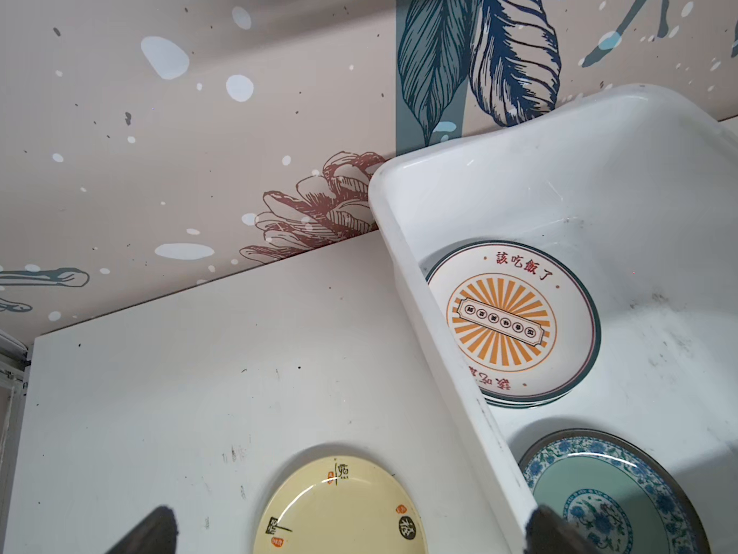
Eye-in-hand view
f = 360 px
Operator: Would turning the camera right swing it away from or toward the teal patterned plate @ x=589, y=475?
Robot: toward
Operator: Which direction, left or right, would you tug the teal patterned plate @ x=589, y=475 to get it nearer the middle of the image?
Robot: left
